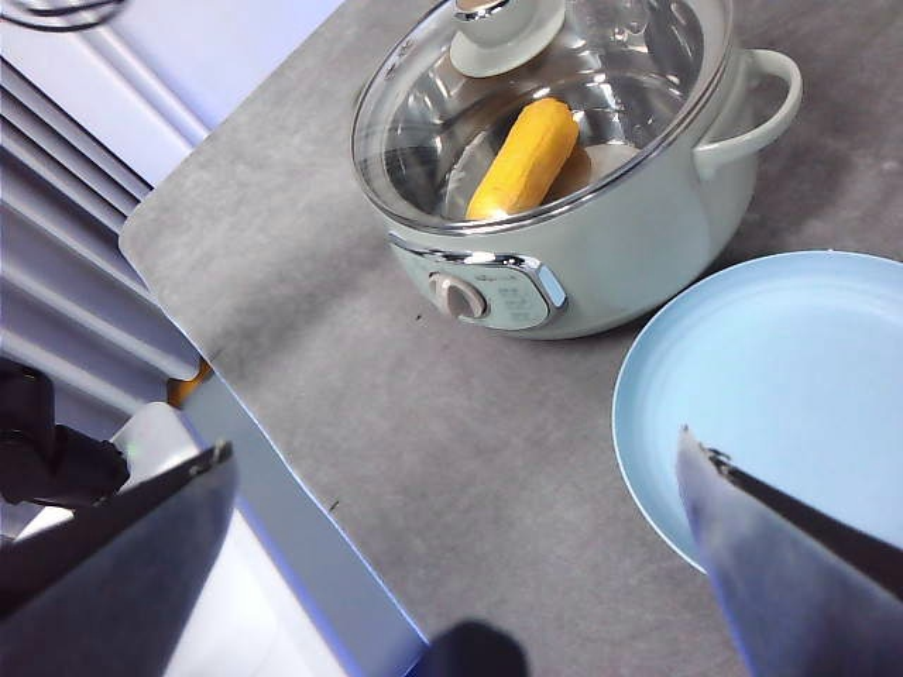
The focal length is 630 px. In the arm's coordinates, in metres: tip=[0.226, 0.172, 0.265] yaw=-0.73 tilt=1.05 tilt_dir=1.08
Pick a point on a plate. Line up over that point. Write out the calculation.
Plate: pixel (790, 395)
Where the gripper would land: (641, 664)
Error right in the picture ~ 0.104 m
Error up in the picture ~ 0.127 m
Picture right, in the arm's axes = (cos(yaw), sin(yaw)) = (cos(-0.73), sin(-0.73)) = (0.745, -0.667)
Picture up, in the arm's axes = (-sin(yaw), cos(yaw)) = (0.667, 0.745)
Move = error right * picture right + error up * picture up = 0.104 * (0.745, -0.667) + 0.127 * (0.667, 0.745) = (0.162, 0.025) m
Target = tip + move = (0.226, 0.172) + (0.162, 0.025) = (0.388, 0.197) m
Length of the move = sqrt(0.162**2 + 0.025**2) = 0.164 m
Lined up before the move (within 0.02 m)? 0.164 >= 0.02, so no
